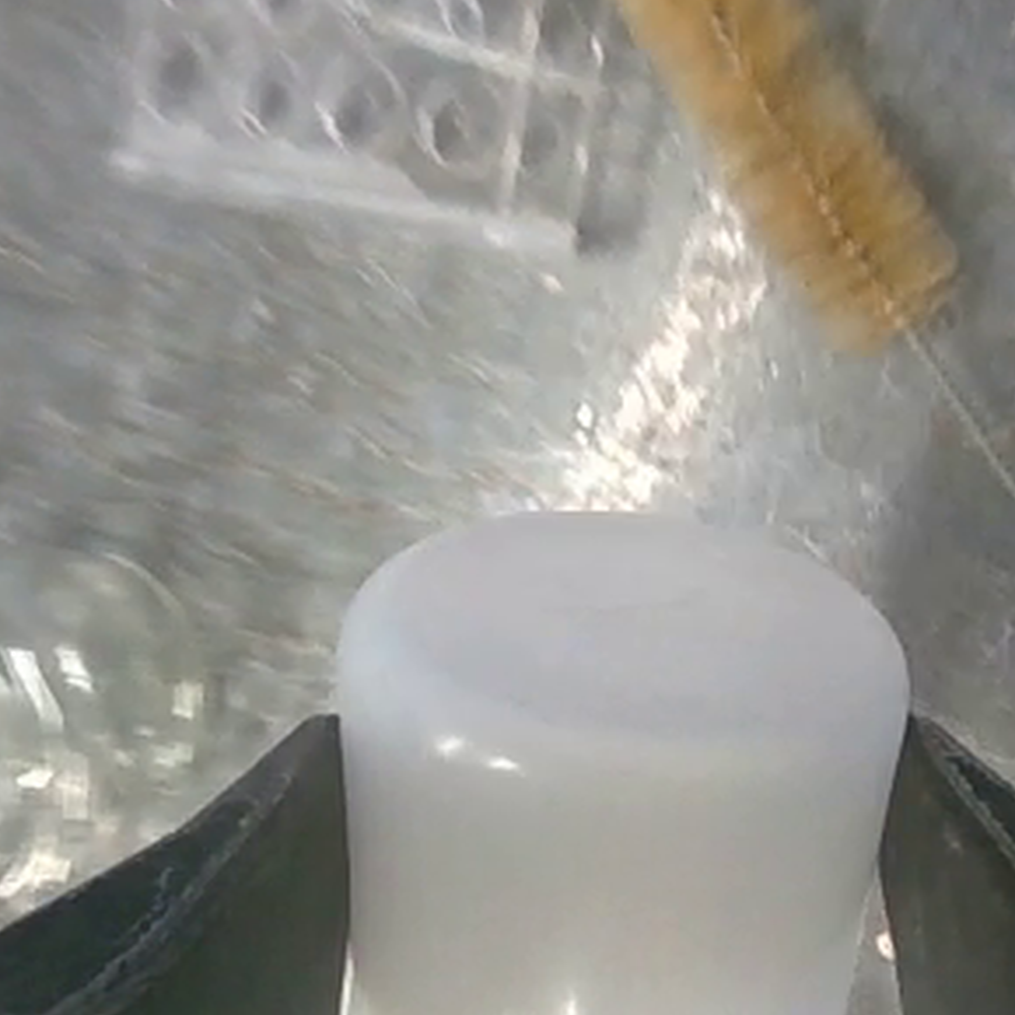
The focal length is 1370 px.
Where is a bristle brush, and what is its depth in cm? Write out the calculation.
Position in the image: (715, 12)
Opposite edges: (693, 125), (823, 48)
Apparent size = √((823 - 693)² + (125 - 48)²) = 151 px
Actual size ≈ 2.3 cm
Distance = focal length · actual size / apparent size = 1370 · 2.3 / 151 = 20.9 cm
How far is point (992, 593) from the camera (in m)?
0.231
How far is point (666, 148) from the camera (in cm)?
23.8
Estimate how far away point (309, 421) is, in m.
0.274
